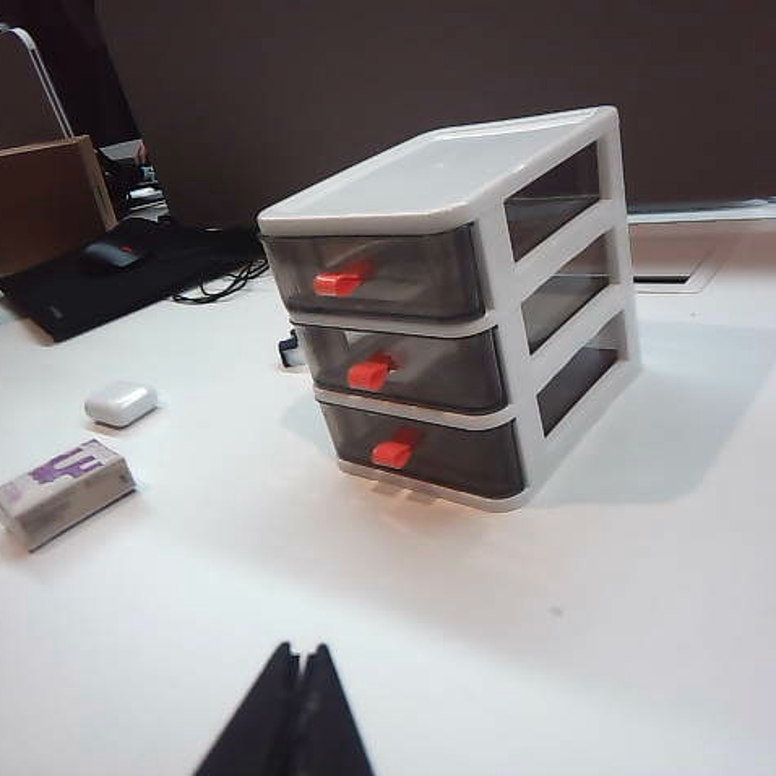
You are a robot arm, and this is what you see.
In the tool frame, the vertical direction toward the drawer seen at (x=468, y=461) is down.
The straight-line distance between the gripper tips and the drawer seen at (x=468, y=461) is 28 cm.
